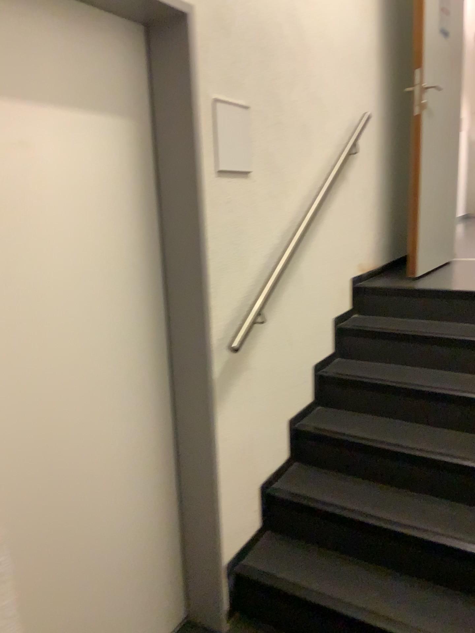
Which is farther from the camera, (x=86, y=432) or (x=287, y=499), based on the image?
(x=287, y=499)

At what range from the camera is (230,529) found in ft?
6.30

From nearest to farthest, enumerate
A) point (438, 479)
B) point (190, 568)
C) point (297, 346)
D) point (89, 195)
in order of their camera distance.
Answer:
point (89, 195)
point (190, 568)
point (438, 479)
point (297, 346)

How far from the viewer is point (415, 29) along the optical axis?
277cm

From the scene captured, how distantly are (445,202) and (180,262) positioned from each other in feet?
8.49

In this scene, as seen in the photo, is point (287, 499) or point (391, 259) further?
point (391, 259)

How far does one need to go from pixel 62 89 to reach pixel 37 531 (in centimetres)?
111

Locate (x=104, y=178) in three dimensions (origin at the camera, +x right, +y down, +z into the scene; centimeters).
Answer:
(-37, -36, 145)

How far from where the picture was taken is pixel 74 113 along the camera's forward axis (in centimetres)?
134

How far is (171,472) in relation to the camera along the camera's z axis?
1786 mm

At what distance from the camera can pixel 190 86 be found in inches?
58.8

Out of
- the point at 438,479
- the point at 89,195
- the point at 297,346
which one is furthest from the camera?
the point at 297,346

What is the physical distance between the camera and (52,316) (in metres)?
1.33

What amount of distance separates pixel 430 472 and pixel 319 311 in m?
0.88

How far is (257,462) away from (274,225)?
94 centimetres

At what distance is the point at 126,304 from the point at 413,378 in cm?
139

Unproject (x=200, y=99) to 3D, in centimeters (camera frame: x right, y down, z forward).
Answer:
(-11, -63, 157)

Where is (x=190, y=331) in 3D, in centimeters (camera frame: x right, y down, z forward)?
(-14, 7, 165)

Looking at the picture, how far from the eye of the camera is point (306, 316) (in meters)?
2.42

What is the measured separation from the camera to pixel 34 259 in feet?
4.18

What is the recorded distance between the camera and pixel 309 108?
2279 millimetres

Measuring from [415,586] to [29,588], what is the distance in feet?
4.10

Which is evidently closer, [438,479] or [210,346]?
[210,346]
